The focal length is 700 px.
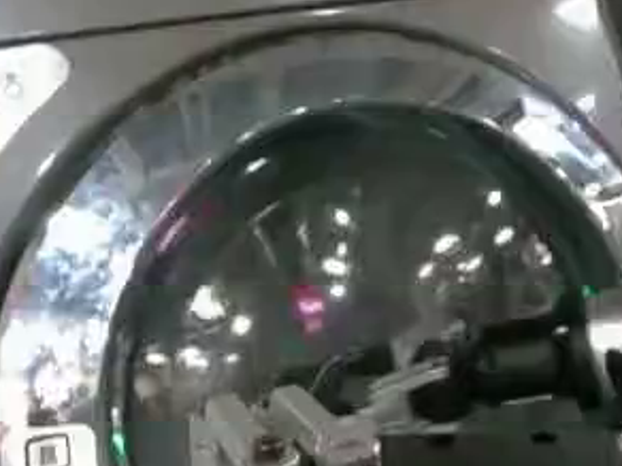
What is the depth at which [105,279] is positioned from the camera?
499 mm

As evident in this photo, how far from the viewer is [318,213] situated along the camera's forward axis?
574 millimetres

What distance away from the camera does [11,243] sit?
0.492 metres

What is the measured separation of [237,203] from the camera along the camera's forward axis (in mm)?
547

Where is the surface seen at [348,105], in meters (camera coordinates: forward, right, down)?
(0.564, 0.032, -0.102)

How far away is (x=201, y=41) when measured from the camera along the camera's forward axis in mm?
540

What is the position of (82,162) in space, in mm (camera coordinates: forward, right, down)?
(506, -149, -48)

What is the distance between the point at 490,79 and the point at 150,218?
0.303 metres

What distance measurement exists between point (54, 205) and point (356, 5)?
0.914 ft

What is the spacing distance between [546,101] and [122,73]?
348 millimetres

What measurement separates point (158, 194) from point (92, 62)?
0.337 ft

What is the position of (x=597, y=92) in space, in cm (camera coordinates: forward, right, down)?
(63.7, 27.6, -13.6)

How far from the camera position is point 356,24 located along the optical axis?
0.573 meters

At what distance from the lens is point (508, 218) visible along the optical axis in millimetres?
608

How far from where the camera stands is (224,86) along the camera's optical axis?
53.8 cm

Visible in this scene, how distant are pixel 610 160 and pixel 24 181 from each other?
1.526ft

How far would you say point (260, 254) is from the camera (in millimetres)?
562

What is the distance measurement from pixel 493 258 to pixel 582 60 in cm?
21.9
